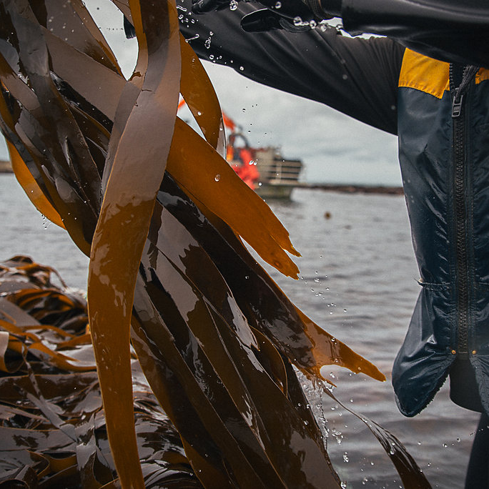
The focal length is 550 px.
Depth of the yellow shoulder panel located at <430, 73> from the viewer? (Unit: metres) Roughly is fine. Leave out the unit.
0.88
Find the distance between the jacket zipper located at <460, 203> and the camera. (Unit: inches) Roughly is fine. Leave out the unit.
33
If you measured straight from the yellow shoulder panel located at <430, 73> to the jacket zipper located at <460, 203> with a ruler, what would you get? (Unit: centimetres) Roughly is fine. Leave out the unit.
22
